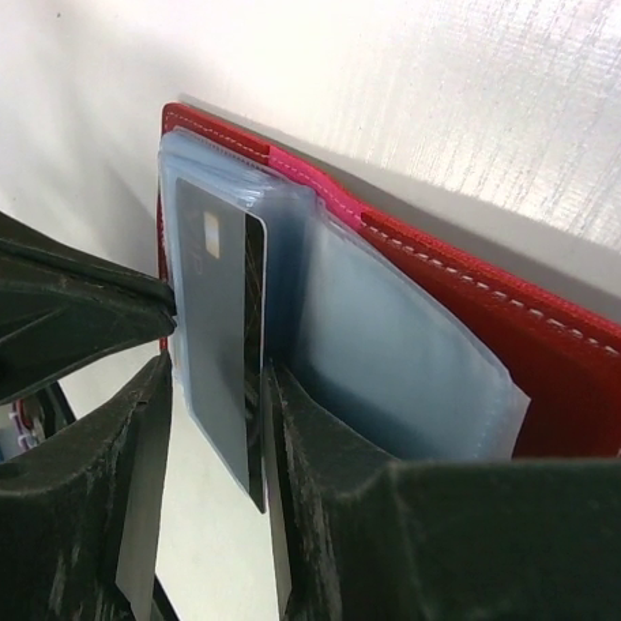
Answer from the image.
Prompt: Relative to the card holder at pixel <594, 376>, is steering to the left a move away from or toward it?
Response: away from

Prompt: If I flick the wallet at pixel <510, 369> sideways toward whichever left-or-right border of the image is closest, does it go left or right?
Response: right

Prompt: If the image were mistakenly rotated a full 360 degrees, which side of centre would the wallet at pixel <510, 369> land on, left or right?
Response: right

